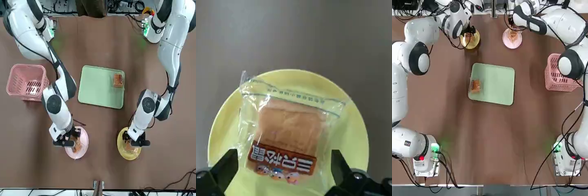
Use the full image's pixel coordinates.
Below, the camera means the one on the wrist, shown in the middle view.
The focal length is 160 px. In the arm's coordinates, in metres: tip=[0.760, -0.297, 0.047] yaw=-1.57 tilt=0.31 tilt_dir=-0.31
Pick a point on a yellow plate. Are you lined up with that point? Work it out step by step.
Yellow plate: pixel (350, 122)
Going straight down, the gripper lands at: (285, 151)
Gap right in the picture ≈ 0.083 m
Gap up in the picture ≈ 0.030 m
Picture right, in the arm's axes = (cos(yaw), sin(yaw)) = (cos(-1.57), sin(-1.57)) = (0.001, -1.000)
Picture up, in the arm's axes = (-sin(yaw), cos(yaw)) = (1.000, 0.001)
Move = gap right * picture right + gap up * picture up = 0.083 * (0.001, -1.000) + 0.030 * (1.000, 0.001) = (0.030, -0.083) m
New position = tip + move = (0.760, -0.297) + (0.030, -0.083) = (0.790, -0.380) m
Length of the move = sqrt(0.030^2 + (-0.083)^2) = 0.088 m
Lined up (within 0.02 m)? 0.088 >= 0.02, so no
